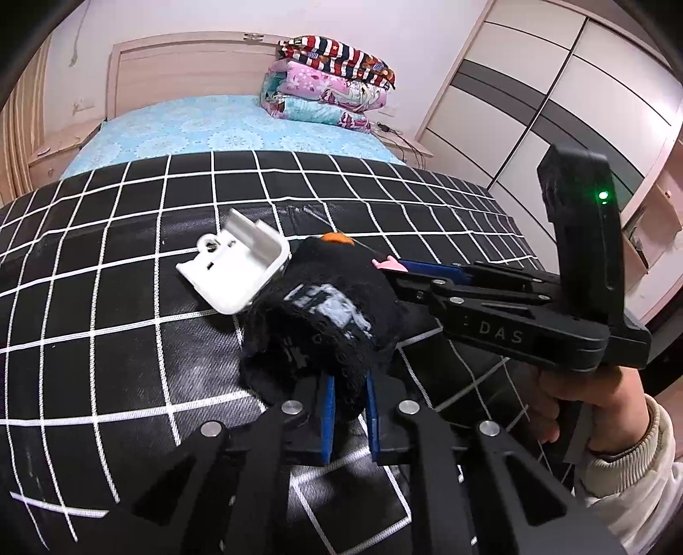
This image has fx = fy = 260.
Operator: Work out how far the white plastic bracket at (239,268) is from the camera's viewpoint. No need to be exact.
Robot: 15 cm.
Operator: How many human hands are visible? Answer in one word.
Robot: One
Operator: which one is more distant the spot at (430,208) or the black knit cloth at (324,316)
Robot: The spot at (430,208).
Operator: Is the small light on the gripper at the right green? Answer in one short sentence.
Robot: Yes, the small light is glowing green.
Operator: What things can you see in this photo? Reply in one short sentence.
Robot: I can see a white plastic piece, a bunched black cloth, black grippers, a hand, a bed with folded bedding, and a wardrobe.
